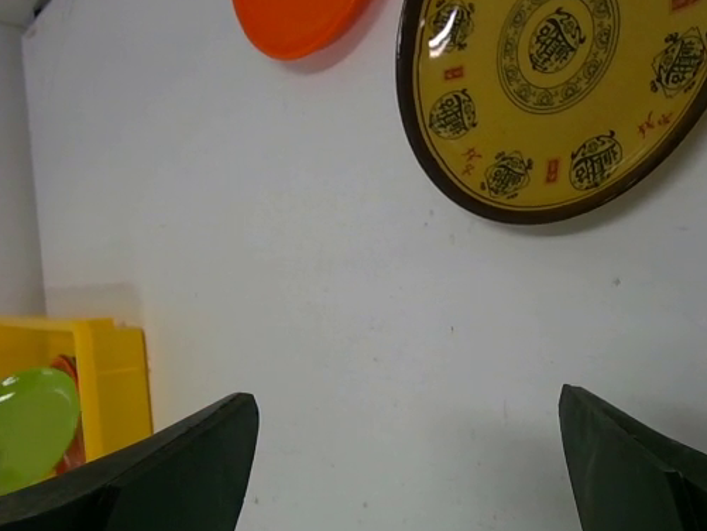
Is it true that the gold-patterned plate at 545,96 is anywhere but the left half of the image? Format: JSON
=> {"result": "yes"}
Moving the gold-patterned plate at 545,96 away from the photo's centre by pulling: which side is the puller on, right or left? Format: JSON
=> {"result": "right"}
